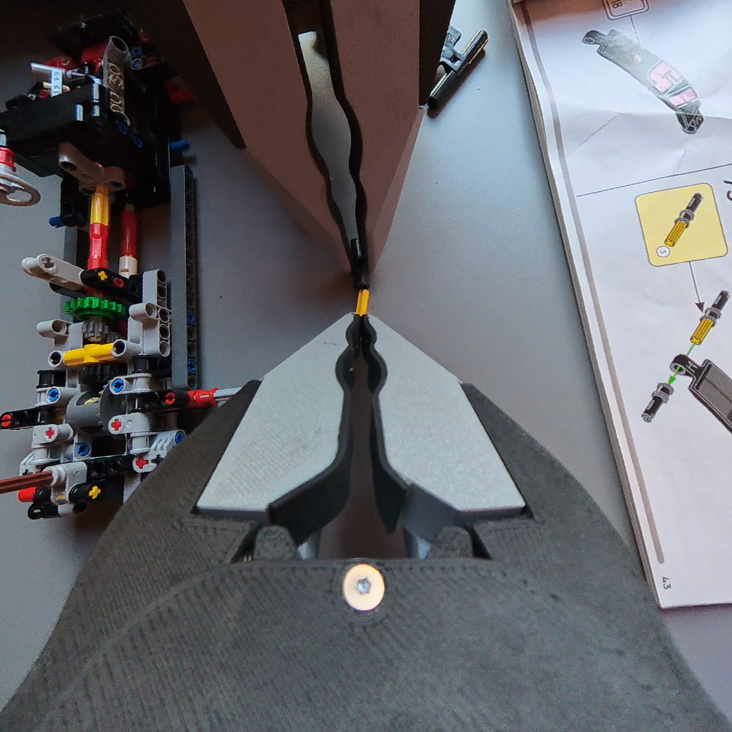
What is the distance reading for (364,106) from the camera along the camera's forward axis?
0.104 meters

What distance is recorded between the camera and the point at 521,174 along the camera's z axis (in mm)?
151

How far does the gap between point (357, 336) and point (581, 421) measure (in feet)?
0.309

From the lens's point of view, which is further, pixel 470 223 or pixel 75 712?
pixel 470 223

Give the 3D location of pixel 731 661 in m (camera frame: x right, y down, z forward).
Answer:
(0.121, 0.097, 0.120)

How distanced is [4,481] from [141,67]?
19.3 cm

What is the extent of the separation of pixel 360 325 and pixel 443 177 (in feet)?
0.287

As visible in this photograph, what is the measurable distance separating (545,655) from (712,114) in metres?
0.200

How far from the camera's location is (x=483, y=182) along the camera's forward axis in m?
0.154

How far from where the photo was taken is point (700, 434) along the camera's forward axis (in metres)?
0.126

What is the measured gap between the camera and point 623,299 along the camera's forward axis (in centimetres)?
13.5

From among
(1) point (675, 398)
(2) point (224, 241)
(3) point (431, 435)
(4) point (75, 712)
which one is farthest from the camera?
(2) point (224, 241)

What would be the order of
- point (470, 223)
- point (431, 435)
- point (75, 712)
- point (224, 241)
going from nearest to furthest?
point (75, 712), point (431, 435), point (470, 223), point (224, 241)

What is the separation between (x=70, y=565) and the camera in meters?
0.167

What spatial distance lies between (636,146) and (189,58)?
0.167m

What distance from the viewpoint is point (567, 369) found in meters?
0.140

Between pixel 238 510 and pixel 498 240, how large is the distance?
144 millimetres

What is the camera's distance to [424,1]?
0.089 metres

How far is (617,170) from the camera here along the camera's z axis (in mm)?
140

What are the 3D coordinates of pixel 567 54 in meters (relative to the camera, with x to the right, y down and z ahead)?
(0.090, -0.140, 0.149)

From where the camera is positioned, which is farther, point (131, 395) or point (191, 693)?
point (131, 395)

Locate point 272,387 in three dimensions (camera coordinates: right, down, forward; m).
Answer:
(-0.026, 0.006, 0.094)
